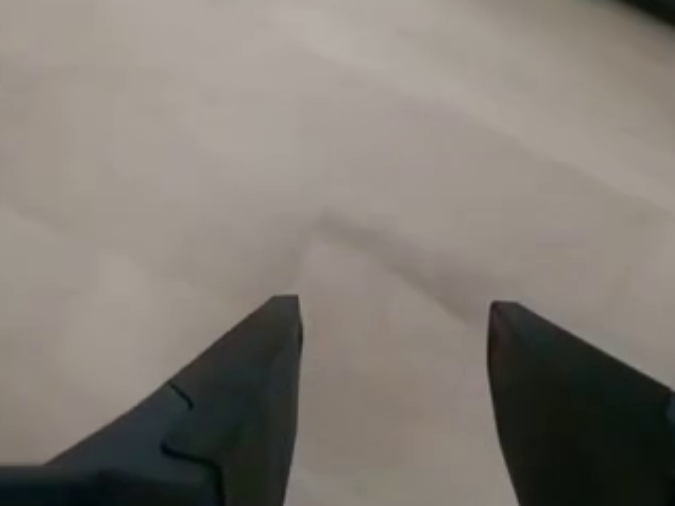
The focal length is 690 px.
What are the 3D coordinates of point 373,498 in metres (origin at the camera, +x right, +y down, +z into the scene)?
(0.012, 0.081, 0.232)

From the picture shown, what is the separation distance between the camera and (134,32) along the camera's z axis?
231 mm

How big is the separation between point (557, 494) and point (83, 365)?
0.607ft

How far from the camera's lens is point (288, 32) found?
9.11 inches

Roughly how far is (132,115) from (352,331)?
10.4 cm

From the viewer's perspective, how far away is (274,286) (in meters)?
0.232

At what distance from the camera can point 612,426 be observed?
0.070m

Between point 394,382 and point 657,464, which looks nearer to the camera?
point 657,464

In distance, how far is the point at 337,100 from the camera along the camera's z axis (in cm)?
23.2

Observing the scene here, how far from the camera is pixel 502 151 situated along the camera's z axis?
9.17 inches

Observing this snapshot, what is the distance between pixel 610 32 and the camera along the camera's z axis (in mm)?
234

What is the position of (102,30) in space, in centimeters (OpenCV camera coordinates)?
(-8.1, -7.6, 23.0)

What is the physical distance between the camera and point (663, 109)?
0.768 feet

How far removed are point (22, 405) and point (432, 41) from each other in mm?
185

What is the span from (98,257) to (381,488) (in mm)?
122

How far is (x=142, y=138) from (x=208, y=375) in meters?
0.171

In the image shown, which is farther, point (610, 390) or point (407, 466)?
point (407, 466)

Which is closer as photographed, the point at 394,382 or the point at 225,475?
the point at 225,475

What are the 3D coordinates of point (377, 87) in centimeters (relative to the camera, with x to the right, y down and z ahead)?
(1.4, -5.7, 23.2)

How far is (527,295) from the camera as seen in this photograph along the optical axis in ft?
0.765

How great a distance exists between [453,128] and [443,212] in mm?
29
